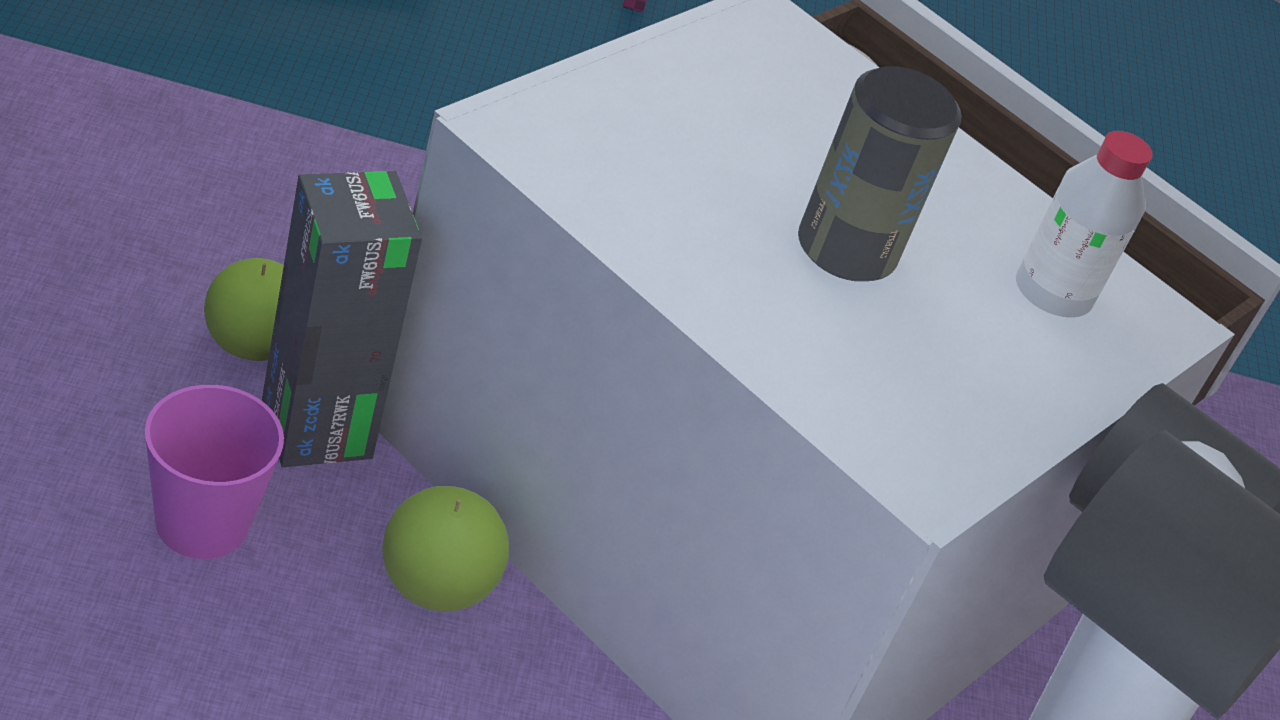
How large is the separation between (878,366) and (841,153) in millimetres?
128

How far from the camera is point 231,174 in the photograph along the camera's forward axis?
5.284 ft

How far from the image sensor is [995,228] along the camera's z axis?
1.326 m

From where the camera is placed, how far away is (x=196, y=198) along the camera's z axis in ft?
5.186

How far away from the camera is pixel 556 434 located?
1.304 m

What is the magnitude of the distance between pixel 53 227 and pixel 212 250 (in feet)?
0.386

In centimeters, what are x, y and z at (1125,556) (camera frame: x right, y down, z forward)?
(21.0, 8.5, 87.5)

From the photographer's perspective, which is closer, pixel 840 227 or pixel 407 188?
pixel 840 227

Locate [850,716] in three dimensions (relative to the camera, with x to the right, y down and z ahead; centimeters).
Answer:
(12.6, 21.3, 121.2)

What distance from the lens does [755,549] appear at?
120.9cm

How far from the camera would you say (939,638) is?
4.101ft

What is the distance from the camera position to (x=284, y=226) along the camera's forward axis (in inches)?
62.30

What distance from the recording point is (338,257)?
127.7 centimetres

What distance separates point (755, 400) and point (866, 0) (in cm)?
50.2

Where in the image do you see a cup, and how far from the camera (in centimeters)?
[213, 452], 135.5 centimeters

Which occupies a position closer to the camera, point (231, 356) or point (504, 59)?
point (231, 356)

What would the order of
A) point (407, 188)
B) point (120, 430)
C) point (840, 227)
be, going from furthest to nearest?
1. point (407, 188)
2. point (120, 430)
3. point (840, 227)

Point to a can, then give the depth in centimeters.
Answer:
(878, 173), 118.9 centimeters

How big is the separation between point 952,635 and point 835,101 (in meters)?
0.372
